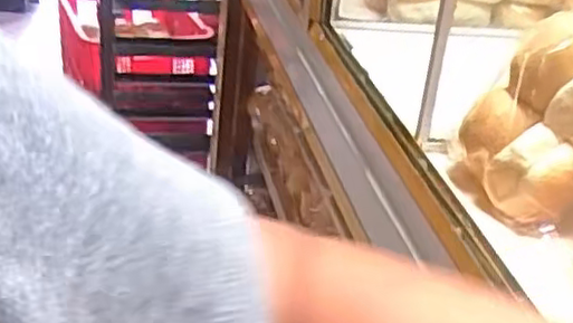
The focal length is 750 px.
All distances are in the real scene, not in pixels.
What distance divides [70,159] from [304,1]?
72.0 centimetres

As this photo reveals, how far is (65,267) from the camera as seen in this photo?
18.9 centimetres

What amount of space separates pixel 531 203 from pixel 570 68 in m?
0.096

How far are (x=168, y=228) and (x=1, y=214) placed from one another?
64 millimetres

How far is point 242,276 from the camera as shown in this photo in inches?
9.97

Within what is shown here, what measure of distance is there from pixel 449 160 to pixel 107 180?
43.5cm

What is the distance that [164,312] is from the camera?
224mm

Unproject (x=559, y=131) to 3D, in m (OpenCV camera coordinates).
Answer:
(0.187, -0.021, 0.502)

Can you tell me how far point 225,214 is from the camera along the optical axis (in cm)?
26.4

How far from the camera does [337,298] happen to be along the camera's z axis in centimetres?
28.3

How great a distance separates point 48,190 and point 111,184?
0.073 feet

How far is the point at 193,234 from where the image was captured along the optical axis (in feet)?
0.787

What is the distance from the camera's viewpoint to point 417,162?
580 mm

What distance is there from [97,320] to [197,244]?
4.8 centimetres

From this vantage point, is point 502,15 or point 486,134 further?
point 502,15

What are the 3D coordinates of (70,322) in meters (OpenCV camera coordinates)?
(-0.053, 0.040, 0.190)

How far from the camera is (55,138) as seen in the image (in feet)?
0.634

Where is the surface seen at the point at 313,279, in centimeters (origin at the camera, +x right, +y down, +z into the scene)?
(1.1, 4.7, 29.7)

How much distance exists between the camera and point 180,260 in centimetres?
23.1
